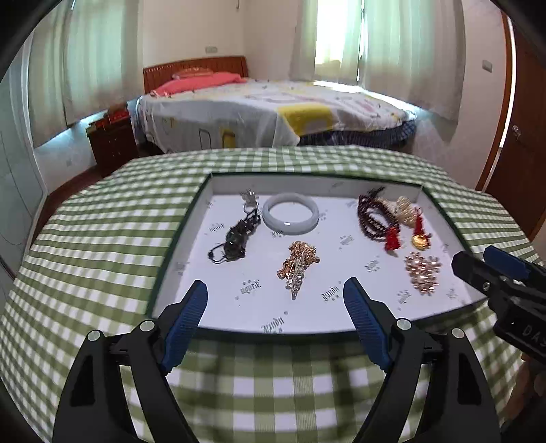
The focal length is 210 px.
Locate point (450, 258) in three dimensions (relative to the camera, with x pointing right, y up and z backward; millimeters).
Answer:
(231, -40, -204)

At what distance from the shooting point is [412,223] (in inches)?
9.55

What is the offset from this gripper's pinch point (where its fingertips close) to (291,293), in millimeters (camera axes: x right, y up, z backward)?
(14, -23, -49)

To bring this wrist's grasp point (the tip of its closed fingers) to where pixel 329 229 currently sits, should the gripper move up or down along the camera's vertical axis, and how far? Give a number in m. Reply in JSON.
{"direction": "up", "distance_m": 0.034}

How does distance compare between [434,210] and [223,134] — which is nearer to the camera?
[434,210]

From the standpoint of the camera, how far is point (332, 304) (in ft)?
0.559

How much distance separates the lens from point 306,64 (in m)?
1.559

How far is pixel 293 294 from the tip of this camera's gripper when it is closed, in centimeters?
5.5

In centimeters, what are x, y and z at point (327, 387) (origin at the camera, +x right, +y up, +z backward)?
(3.8, -11.7, -11.8)

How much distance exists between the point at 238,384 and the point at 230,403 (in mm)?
17

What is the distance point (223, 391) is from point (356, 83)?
204.2 centimetres

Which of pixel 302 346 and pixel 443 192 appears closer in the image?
pixel 302 346

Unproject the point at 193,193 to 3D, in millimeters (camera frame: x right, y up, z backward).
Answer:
(-125, 52, -298)

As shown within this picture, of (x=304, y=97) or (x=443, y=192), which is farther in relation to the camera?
(x=304, y=97)

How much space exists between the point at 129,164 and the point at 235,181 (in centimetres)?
41.2

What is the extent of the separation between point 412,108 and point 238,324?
1855mm

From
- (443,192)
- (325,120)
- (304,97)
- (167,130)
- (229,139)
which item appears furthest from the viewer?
(167,130)

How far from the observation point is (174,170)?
1.166 ft

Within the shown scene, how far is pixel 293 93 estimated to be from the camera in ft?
2.651

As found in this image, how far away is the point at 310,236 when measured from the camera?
0.232 m

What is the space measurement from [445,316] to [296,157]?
15.34 inches

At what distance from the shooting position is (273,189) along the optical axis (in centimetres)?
28.6

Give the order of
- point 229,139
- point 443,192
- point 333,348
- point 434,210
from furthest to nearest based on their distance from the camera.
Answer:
1. point 229,139
2. point 443,192
3. point 434,210
4. point 333,348

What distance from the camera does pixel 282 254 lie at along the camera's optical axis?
213 mm

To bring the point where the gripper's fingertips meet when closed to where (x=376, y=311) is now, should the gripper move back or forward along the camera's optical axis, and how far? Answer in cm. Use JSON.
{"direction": "back", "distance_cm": 5.1}

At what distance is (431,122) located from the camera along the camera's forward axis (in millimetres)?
1151

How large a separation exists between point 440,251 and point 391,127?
3.572 feet
